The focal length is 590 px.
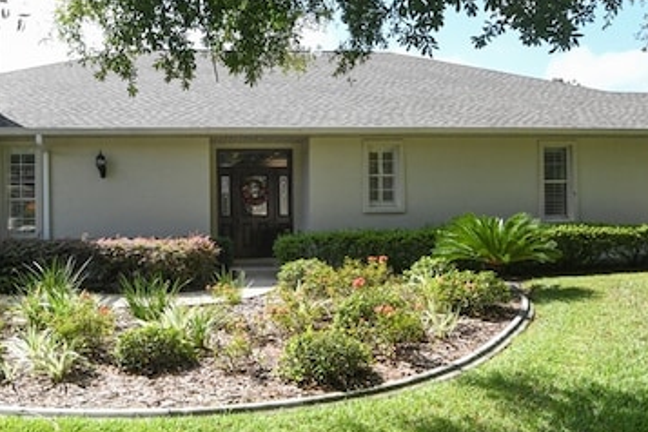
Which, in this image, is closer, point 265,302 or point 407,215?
point 265,302

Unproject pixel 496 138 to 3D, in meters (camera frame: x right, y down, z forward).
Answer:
(3.87, -1.76, 14.11)

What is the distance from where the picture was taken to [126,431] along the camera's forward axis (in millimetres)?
4055

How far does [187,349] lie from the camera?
5669 millimetres

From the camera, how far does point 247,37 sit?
5554 mm

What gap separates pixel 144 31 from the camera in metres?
5.18

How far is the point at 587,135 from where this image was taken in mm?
14038

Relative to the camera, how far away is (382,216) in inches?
536

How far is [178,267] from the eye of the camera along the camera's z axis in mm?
10607

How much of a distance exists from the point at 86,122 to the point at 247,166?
153 inches

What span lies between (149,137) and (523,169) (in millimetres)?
8526

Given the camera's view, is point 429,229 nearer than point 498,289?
No

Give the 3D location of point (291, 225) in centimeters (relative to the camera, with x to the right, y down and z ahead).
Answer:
(-84, 24, 1449)

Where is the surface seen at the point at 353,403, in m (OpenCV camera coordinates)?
(0.22, 1.50, 4.79)

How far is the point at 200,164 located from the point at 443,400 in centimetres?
931

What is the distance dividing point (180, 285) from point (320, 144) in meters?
4.81

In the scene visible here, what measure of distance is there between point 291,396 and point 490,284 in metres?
4.05

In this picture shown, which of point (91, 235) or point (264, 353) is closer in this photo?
point (264, 353)

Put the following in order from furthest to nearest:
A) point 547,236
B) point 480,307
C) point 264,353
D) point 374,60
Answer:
1. point 374,60
2. point 547,236
3. point 480,307
4. point 264,353

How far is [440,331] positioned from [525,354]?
947 mm

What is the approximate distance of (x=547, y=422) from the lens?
442cm

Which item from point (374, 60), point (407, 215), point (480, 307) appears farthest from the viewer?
point (374, 60)

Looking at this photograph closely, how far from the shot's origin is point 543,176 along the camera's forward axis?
14.3 metres
